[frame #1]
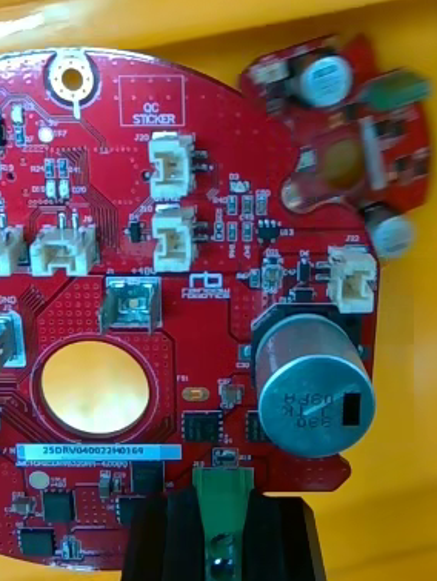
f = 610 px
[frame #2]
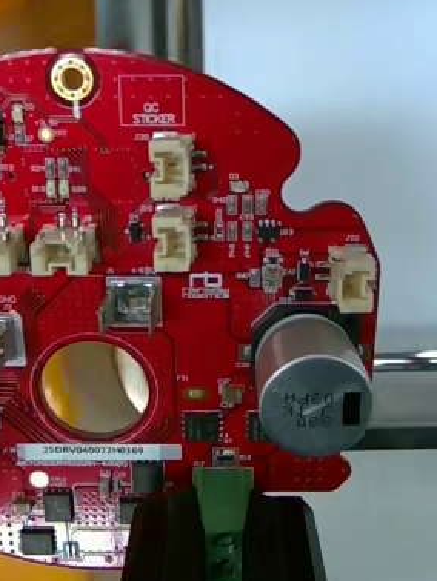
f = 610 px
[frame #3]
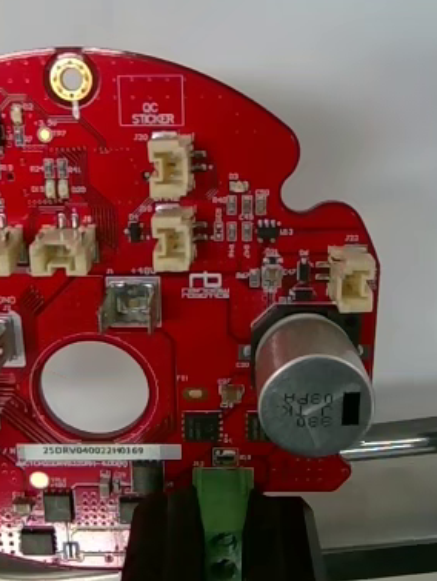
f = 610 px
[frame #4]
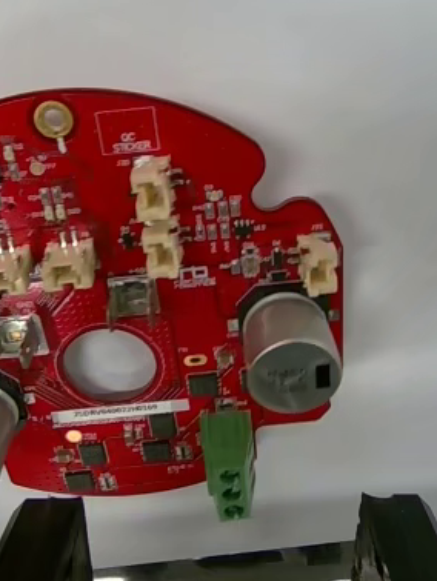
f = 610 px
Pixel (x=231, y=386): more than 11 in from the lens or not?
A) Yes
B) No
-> B) No
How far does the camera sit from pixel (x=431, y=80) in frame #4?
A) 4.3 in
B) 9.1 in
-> A) 4.3 in
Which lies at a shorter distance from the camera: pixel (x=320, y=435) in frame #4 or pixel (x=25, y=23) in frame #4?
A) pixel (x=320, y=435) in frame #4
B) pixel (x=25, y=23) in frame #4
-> B) pixel (x=25, y=23) in frame #4
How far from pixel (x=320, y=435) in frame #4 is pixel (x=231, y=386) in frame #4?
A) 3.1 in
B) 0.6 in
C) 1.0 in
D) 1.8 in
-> C) 1.0 in
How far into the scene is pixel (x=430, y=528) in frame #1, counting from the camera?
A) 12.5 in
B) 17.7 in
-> A) 12.5 in
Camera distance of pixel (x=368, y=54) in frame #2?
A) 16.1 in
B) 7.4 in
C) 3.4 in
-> B) 7.4 in
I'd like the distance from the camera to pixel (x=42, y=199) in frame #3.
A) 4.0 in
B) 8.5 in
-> A) 4.0 in
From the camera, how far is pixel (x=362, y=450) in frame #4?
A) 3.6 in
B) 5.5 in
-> B) 5.5 in
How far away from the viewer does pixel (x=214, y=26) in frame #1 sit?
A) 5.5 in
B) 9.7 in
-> A) 5.5 in
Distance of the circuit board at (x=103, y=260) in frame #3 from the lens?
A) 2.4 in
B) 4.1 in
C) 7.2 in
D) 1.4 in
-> B) 4.1 in
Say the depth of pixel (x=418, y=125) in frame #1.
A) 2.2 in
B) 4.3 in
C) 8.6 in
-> C) 8.6 in
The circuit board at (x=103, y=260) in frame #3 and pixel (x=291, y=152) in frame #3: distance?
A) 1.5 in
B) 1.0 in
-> A) 1.5 in
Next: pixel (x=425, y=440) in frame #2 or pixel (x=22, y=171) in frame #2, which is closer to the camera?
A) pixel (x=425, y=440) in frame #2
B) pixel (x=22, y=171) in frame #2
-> B) pixel (x=22, y=171) in frame #2
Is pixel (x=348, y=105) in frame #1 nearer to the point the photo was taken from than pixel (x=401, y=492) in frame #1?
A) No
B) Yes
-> B) Yes
